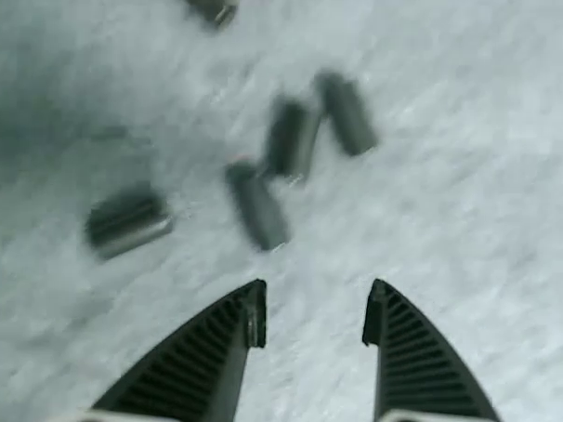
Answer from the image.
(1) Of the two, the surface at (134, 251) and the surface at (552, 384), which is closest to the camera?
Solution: The surface at (134, 251).
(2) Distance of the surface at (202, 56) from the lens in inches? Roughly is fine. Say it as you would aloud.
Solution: Eight inches.
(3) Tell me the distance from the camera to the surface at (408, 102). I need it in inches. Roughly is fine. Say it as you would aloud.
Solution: Eight inches.
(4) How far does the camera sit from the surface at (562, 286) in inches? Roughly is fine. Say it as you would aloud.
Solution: Nine inches.
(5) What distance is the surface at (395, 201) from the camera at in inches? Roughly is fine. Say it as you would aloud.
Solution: Eight inches.
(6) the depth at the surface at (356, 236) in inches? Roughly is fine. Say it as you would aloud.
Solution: Eight inches.
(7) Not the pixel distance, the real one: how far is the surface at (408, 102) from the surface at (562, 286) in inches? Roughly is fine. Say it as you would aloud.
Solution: Five inches.
